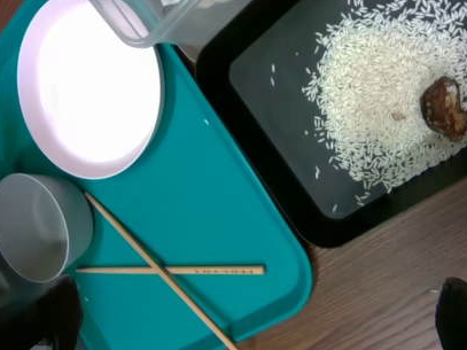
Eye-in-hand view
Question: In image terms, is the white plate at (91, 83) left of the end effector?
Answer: yes

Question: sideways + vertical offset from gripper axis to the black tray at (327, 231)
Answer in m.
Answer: You'd move 0.057m to the right and 0.111m down.

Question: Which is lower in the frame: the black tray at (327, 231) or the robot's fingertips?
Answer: In the frame, the robot's fingertips appear lower than the black tray at (327, 231).

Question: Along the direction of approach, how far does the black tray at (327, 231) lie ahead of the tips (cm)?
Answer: About 18.6cm along the axis.

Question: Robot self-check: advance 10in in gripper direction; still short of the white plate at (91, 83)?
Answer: yes

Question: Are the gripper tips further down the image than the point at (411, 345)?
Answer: No.

